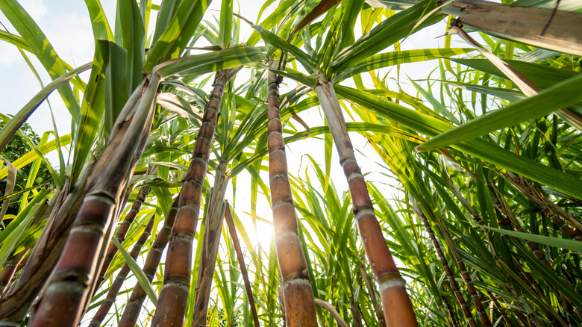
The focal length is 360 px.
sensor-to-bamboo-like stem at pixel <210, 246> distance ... 1.44 metres
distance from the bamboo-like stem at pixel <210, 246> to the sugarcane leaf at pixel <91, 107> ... 0.68 metres
